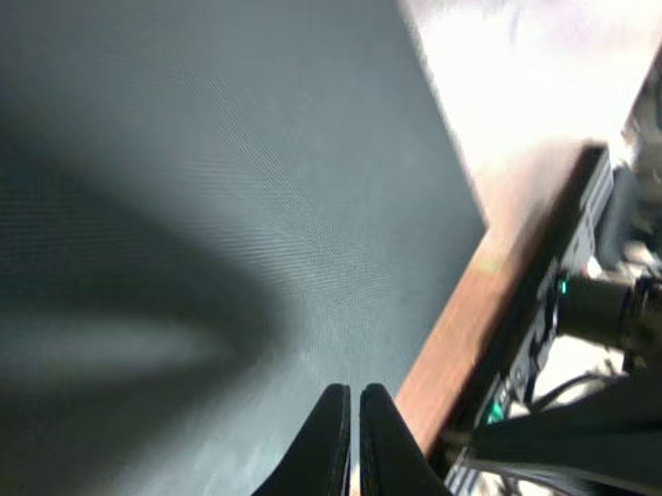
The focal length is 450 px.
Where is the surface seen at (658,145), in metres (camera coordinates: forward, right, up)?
(2.709, 2.072, 0.650)

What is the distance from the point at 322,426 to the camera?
0.073 metres

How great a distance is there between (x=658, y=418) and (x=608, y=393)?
1.4 centimetres

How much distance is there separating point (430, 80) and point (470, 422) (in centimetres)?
25.4

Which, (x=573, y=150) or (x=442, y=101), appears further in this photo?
(x=573, y=150)

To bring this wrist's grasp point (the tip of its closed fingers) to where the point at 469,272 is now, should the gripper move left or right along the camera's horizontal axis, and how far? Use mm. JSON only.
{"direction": "right", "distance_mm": 101}

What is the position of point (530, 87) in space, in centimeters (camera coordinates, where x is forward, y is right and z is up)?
(36.3, 16.6, 13.4)

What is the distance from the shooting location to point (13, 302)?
126 millimetres

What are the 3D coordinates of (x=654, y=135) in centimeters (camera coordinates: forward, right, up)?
(277.1, 209.1, 72.7)

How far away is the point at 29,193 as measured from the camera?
12.7 cm

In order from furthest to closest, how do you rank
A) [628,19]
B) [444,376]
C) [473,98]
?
[628,19] > [444,376] > [473,98]

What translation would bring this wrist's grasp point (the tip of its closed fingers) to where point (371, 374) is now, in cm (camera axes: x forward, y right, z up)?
(15.9, 2.0, -3.8)

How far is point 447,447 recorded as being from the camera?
1.134 ft

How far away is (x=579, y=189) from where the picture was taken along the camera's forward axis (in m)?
0.463

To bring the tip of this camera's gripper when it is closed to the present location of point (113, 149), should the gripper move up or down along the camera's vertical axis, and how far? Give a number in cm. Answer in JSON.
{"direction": "up", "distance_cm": 6.5}

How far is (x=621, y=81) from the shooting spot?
539mm

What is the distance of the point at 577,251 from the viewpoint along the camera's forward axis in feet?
1.377

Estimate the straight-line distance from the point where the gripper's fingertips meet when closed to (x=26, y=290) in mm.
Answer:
97

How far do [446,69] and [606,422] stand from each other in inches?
8.65

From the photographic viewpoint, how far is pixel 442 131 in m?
0.281

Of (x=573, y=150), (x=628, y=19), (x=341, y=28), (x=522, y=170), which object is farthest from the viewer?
(x=628, y=19)

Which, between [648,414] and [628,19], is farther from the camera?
[628,19]

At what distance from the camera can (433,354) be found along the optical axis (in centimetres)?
32.0

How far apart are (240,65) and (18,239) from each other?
96 mm

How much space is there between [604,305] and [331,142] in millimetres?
290

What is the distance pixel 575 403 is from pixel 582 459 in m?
0.017

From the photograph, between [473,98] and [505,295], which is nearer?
[473,98]
